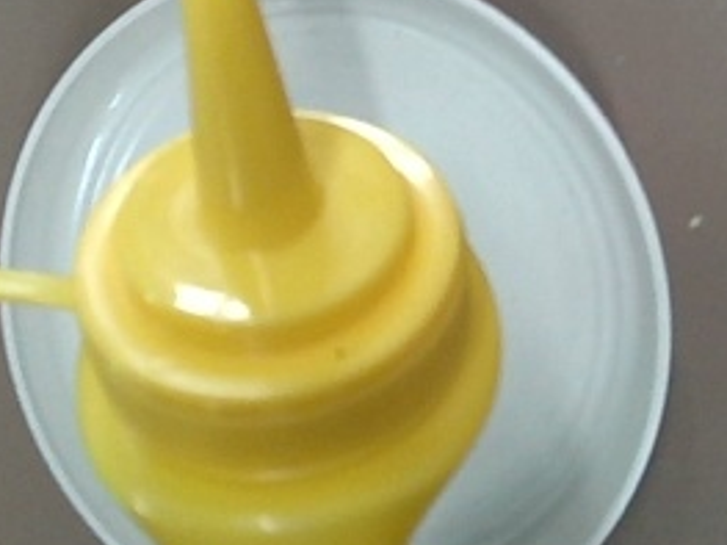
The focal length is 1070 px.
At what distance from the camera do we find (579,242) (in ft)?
0.938

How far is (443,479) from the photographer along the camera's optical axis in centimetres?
10.6

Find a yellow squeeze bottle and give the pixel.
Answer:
[286, 308]

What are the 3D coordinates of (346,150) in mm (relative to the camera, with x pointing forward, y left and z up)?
(101, 2, 12)

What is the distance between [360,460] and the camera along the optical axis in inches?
3.89

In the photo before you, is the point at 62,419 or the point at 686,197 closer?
the point at 686,197

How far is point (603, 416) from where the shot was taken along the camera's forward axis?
0.952 feet

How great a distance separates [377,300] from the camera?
0.310ft

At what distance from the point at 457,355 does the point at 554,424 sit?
8.15 inches

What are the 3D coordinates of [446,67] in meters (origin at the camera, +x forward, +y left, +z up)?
(0.287, -0.023, 0.056)

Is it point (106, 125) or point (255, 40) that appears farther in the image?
point (106, 125)

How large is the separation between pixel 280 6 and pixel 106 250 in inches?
8.12

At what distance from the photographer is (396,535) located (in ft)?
0.354

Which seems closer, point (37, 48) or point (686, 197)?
point (686, 197)

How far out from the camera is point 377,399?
0.312ft

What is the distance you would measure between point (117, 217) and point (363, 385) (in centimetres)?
2.9

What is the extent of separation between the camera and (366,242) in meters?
0.095

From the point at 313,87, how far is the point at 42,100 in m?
0.100
